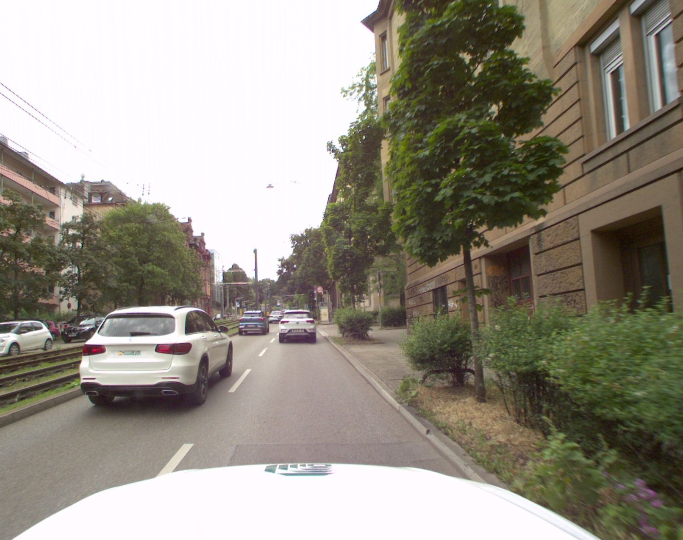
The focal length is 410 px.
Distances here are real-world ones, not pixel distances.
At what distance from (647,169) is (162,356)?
728 centimetres

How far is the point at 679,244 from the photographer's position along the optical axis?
6.03 meters

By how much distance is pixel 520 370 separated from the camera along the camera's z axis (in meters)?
3.79

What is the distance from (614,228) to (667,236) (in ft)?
4.49

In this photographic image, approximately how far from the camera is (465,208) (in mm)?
4787

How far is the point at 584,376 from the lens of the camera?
2744 millimetres

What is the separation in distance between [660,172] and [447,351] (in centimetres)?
373

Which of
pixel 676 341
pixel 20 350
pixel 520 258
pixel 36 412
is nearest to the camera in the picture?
pixel 676 341

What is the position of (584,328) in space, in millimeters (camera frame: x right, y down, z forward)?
(1698, 431, 3141)

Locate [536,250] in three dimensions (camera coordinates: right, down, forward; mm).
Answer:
(3976, -360, 9238)

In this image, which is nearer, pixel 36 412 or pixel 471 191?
pixel 471 191

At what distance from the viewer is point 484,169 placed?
4.46m

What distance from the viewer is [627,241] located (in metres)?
7.57

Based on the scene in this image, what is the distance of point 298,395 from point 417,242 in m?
3.44

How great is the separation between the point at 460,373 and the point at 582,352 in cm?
351

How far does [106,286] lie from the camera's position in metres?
31.6

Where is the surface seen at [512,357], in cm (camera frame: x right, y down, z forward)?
(153, 81, 393)

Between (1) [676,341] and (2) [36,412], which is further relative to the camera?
(2) [36,412]

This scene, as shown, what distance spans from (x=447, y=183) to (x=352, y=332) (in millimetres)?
11586

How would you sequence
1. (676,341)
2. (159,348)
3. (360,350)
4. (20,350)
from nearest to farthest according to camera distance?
(676,341), (159,348), (360,350), (20,350)

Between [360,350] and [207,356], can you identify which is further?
[360,350]

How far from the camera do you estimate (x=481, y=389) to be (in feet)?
18.2

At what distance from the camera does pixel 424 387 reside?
6.32m
